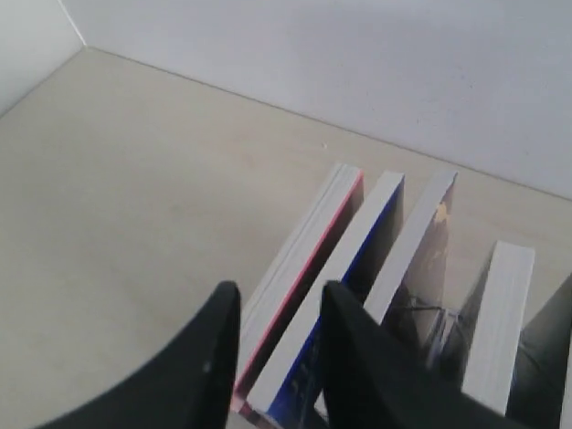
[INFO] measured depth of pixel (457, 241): 45.2 cm
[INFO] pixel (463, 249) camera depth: 44.6 cm
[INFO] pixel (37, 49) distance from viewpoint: 70.2 cm
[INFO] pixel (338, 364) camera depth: 9.7 cm
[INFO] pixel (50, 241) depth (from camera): 53.9 cm
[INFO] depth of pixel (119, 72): 71.4 cm
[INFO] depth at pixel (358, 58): 45.1 cm
